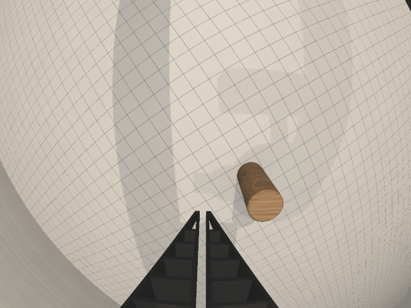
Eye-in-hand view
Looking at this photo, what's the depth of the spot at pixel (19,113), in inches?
7 inches
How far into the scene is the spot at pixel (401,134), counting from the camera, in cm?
16 centimetres
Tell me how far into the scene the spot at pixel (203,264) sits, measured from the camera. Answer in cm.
22 centimetres
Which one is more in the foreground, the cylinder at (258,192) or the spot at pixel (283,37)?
The cylinder at (258,192)
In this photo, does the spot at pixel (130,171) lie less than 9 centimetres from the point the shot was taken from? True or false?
False
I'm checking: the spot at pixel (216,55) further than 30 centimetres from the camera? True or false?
False
